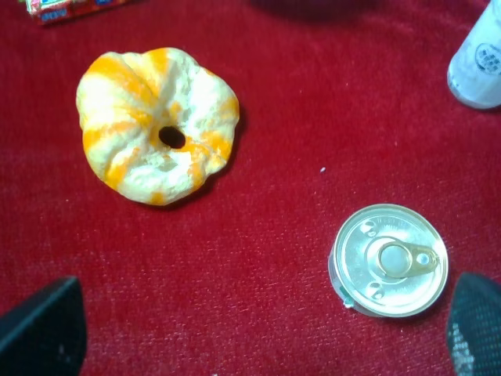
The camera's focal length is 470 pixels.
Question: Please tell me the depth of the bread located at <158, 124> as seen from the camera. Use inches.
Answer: 12.3 in

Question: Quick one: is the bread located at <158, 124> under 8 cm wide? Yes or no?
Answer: no

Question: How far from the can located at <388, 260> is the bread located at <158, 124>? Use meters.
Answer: 0.167 m

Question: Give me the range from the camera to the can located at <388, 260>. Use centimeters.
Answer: 27.6 cm

